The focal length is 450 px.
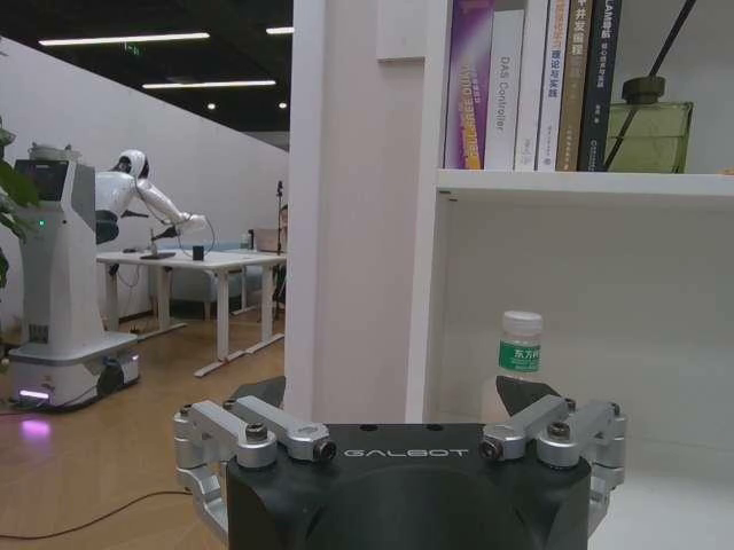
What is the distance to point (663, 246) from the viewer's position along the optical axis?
2.006 feet

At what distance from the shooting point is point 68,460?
1903 millimetres

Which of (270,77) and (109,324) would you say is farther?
(270,77)

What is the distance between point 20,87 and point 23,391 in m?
2.343

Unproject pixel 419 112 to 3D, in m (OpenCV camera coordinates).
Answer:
(0.078, -0.255, 0.683)

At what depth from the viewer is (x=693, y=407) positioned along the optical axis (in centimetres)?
62.5

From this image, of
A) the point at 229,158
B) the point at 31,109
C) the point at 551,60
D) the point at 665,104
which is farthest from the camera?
the point at 229,158

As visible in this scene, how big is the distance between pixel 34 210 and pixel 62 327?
1.974 feet

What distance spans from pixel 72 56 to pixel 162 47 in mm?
1312

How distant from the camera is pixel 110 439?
2.085 meters

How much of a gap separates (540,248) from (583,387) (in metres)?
0.216

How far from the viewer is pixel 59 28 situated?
6.189 meters

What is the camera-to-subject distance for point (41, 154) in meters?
2.264

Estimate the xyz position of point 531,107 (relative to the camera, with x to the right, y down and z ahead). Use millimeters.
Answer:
(169, -179, 462)

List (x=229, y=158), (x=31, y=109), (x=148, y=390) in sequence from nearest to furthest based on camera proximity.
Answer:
(x=148, y=390), (x=31, y=109), (x=229, y=158)

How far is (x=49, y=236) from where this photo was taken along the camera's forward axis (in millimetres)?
2237

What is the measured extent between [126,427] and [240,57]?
5527 millimetres

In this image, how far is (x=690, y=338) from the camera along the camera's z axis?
2.023 ft

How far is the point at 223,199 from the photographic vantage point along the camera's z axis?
218.77 inches

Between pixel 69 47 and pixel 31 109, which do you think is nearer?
pixel 31 109

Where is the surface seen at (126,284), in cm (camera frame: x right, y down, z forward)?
(-216.1, 3.8, 402.1)

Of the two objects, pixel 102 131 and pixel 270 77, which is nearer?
pixel 102 131

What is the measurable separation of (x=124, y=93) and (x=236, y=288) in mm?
2147
